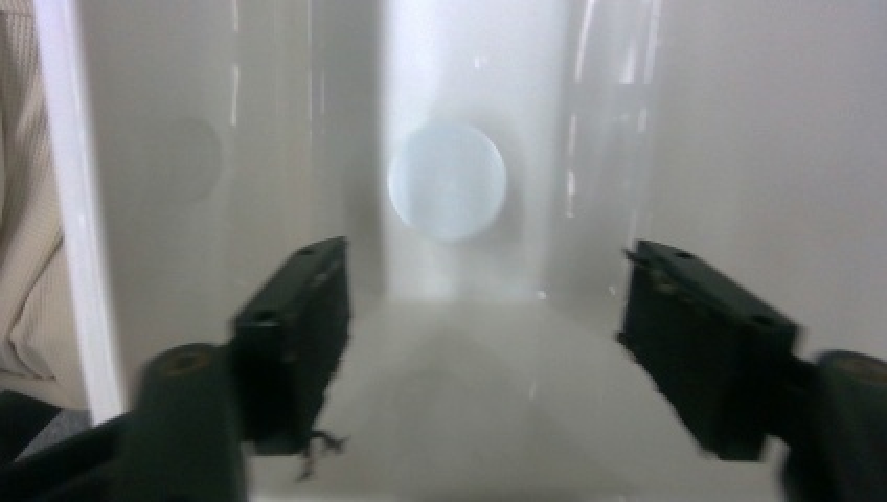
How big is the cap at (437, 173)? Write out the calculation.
True size ≈ 5.5 cm
Opposite edges: (396, 151), (501, 208)
Size in the image = √((501 − 396)² + (208 − 151)²) = 119 px
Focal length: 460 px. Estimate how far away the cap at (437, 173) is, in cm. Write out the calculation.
Depth = focal length × true size ÷ size in the image = 460 × 5.5 ÷ 119 = 21.3 cm
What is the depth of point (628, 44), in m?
0.20
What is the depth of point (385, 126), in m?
0.20
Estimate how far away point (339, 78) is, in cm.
19.8
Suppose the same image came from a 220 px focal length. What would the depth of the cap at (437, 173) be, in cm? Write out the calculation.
Depth = focal length × true size ÷ size in the image = 220 × 5.5 ÷ 119 = 10.2 cm
